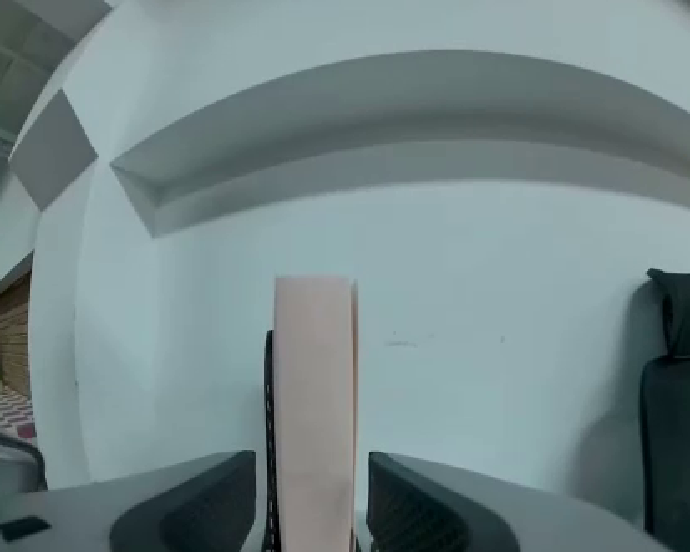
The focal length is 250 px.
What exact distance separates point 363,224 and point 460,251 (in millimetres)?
178

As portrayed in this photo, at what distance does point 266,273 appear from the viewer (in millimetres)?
485

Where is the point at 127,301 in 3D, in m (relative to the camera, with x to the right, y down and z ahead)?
(-0.503, 0.039, 0.464)

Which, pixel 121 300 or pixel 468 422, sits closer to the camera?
pixel 468 422

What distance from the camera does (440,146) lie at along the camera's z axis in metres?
0.486

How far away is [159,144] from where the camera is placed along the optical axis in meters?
0.458

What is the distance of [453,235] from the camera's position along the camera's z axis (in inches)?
17.47

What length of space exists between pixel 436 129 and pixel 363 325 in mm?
422

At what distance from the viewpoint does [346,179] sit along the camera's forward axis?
19.73 inches

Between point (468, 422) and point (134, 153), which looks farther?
point (134, 153)

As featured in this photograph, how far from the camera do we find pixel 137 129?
1.462 ft

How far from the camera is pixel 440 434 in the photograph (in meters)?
0.367

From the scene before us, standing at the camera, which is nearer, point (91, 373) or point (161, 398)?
point (91, 373)

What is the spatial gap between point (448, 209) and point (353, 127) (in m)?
0.263

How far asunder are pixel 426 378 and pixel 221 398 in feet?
1.336

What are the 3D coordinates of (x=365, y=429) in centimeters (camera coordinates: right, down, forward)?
(4.1, 26.2, 38.6)

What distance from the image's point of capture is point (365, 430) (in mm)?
385

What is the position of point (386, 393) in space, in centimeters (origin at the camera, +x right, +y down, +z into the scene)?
(7.5, 19.7, 39.7)

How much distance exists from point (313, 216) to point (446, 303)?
0.293 metres

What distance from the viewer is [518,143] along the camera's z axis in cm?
46.4

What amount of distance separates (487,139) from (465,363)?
439mm
